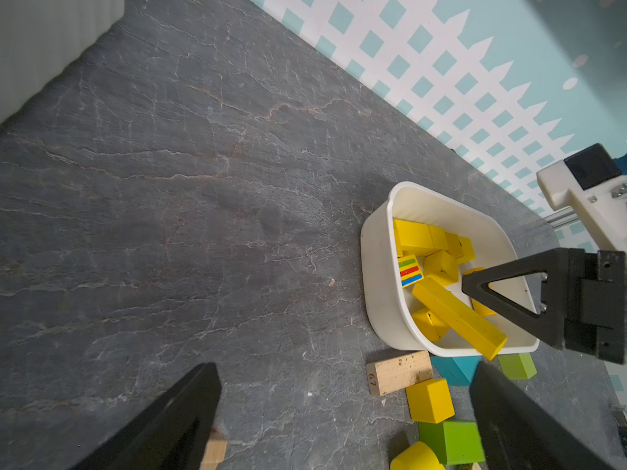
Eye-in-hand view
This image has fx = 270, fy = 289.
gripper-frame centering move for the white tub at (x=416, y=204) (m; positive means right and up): 0.09, -0.03
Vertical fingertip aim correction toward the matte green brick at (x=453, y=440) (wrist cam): down
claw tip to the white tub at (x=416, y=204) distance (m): 0.25
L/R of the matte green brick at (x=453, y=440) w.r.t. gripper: right
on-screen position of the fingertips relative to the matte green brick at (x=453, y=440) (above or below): above
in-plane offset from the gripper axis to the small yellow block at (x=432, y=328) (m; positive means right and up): 0.09, -0.12
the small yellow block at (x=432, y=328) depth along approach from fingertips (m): 0.14
